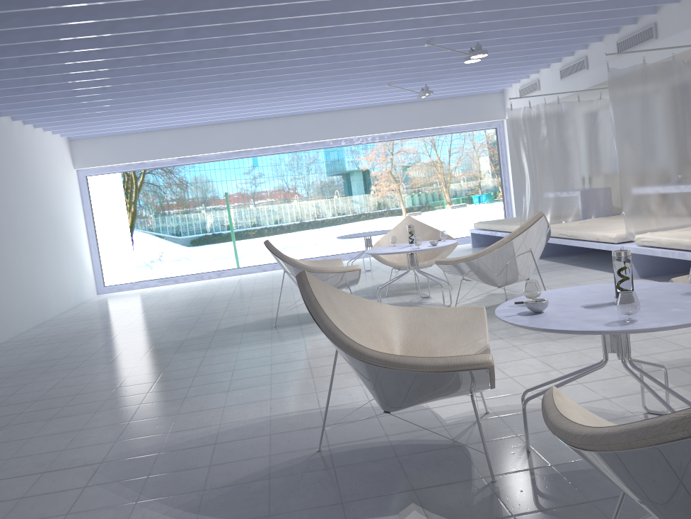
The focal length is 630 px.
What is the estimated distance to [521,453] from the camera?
92.4 inches

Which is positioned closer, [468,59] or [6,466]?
[6,466]

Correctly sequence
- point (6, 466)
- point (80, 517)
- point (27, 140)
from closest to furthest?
1. point (80, 517)
2. point (6, 466)
3. point (27, 140)

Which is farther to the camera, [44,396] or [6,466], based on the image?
[44,396]

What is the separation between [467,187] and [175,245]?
5.74m

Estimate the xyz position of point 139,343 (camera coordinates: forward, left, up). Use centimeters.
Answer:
(548, 180, -73)

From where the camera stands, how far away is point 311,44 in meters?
5.88

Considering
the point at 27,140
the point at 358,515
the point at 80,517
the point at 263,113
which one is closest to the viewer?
the point at 358,515

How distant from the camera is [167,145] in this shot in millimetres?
9884

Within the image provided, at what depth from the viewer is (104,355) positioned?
5189 millimetres

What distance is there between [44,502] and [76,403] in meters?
1.44

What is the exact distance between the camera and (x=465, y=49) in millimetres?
6760

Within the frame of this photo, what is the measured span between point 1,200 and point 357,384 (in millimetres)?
5429

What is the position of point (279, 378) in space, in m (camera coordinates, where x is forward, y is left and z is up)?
(3.80, 0.40, -0.72)

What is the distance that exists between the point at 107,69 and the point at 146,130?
4.20m

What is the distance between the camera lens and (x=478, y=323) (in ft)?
9.07

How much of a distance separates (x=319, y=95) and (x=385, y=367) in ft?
23.3

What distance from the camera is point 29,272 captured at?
7.49 meters

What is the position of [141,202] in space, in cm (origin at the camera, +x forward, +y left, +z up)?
(1163, 378, 105)

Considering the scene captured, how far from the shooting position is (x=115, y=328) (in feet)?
21.2

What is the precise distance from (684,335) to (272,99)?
6.38 metres

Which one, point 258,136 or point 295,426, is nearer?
point 295,426

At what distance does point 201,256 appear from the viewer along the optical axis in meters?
11.8
